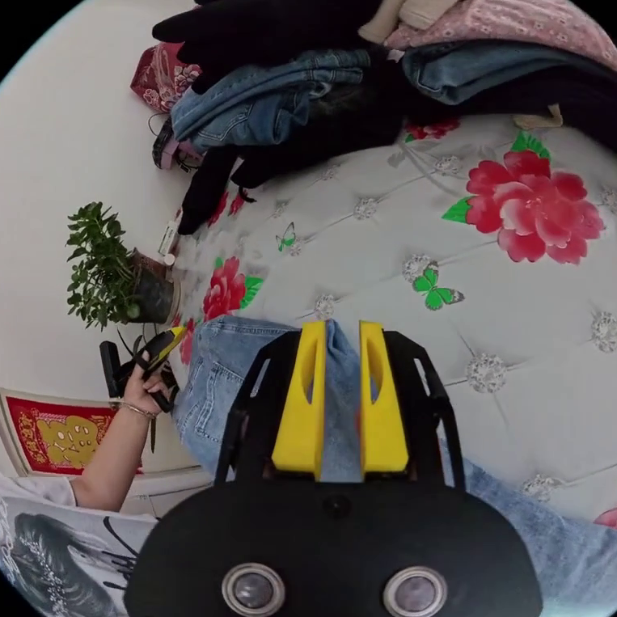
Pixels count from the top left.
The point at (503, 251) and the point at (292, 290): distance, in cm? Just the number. 26.9
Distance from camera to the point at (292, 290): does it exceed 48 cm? no
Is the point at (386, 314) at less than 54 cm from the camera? yes
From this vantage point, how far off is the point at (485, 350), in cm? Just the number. 15.3
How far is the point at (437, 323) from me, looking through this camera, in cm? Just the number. 18.9
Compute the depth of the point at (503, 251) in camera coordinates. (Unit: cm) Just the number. 15.8
